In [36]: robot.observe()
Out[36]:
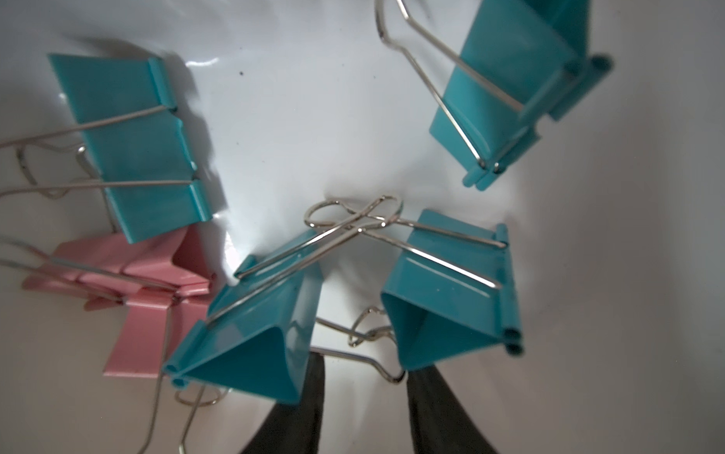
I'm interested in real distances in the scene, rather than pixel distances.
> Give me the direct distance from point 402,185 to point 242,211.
The segment joining point 402,185 and point 242,211 has a length of 0.066 meters.
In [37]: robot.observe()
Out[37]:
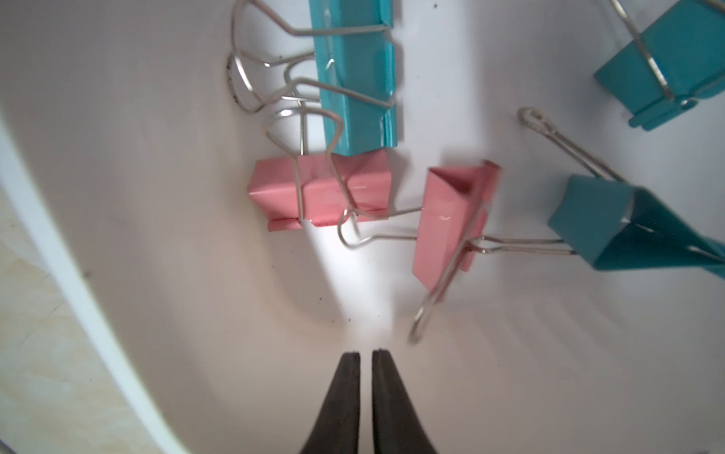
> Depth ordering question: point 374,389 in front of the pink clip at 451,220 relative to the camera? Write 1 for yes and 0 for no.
1
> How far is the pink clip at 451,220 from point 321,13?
The distance from the pink clip at 451,220 to point 321,13 is 0.075 meters.
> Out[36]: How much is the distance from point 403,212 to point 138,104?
A string stretched from point 403,212 to point 138,104 would measure 0.097 meters.
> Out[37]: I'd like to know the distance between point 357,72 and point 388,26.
Taking depth into account, point 357,72 and point 388,26 are 0.018 meters apart.
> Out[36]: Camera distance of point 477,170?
Relative to the camera, point 477,170 sits at a depth of 0.085 meters.
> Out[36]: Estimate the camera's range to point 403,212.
The depth of point 403,212 is 0.109 meters.
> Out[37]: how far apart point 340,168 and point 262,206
The Euclidean distance from point 340,168 to point 262,206 measures 0.033 meters.
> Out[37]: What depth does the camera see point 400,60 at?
Along the camera's viewing axis, point 400,60 is 0.100 meters out.
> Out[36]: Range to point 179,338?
The depth of point 179,338 is 0.100 meters.
